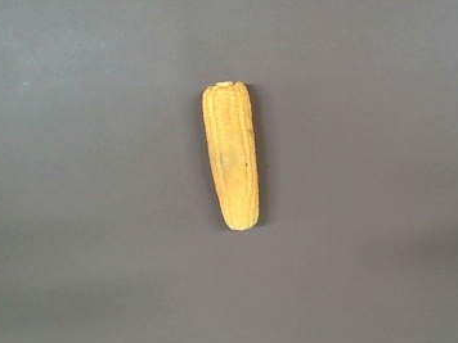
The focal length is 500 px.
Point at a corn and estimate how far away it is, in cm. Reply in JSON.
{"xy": [227, 100], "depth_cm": 50.0}
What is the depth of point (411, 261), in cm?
57.9
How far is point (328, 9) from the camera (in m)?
0.522
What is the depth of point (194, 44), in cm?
53.1
